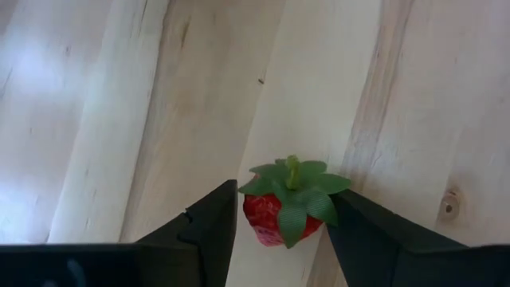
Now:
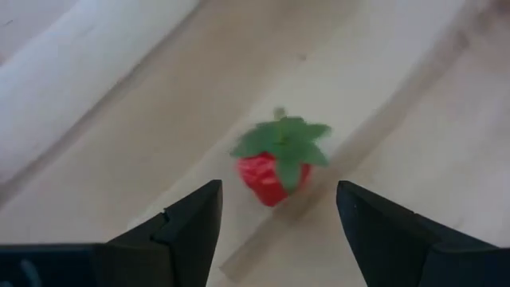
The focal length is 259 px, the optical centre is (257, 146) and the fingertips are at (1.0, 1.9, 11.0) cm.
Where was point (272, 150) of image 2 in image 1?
[280, 193]
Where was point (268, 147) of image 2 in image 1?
[276, 190]
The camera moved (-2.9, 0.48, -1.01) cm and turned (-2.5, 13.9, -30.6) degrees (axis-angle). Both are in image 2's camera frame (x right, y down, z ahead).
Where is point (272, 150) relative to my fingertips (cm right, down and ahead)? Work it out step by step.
Same point in image 1: (280, 193)
Lens distortion: small
Corrected for the turn = (280, 193) rotated by (2.5, -13.9, 30.6) degrees = (195, 171)
Disparity in x = 195 - 272 = -77 px
Pixels from centre = 195 - 257 = -62 px
Depth = (focal length * move right - pixels from centre * move ahead) / disparity = (259 * (-2.9) - (-62) * (-1.01)) / (-77) = (-751.1 - 62.62) / (-77) = -813.72 / (-77) = 10.6 cm
Right of the camera = (x - centre x) * depth / focal length = (272 - 257) * 10.6 / 259 = 0.6 cm
Down from the camera = (y - centre y) * depth / focal length = (150 - 146) * 10.6 / 259 = 0.2 cm
From the fingertips = (right, down, depth) - fingertips = (0.6, 0.2, 10.6) - (1.0, 1.9, 11.0) = (-0.4, -1.7, -0.4) cm
Would closing now pinch that exact spot? maybe
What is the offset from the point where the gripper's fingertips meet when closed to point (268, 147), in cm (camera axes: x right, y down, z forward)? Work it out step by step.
Same point in image 1: (276, 190)
Lens distortion: small
Corrected for the turn = (276, 190) rotated by (2.5, -13.9, 30.6) degrees = (193, 167)
Disparity in x = 193 - 268 = -75 px
Pixels from centre = 193 - 257 = -64 px
Depth = (focal length * move right - pixels from centre * move ahead) / disparity = (259 * (-2.9) - (-64) * (-1.01)) / (-75) = (-751.1 - 64.64) / (-75) = -815.74 / (-75) = 10.9 cm
Right of the camera = (x - centre x) * depth / focal length = (268 - 257) * 10.9 / 259 = 0.5 cm
Down from the camera = (y - centre y) * depth / focal length = (147 - 146) * 10.9 / 259 = 0.0 cm
From the fingertips = (right, down, depth) - fingertips = (0.5, 0.0, 10.9) - (1.0, 1.9, 11.0) = (-0.5, -1.9, -0.1) cm
Would closing now pinch that exact spot? maybe
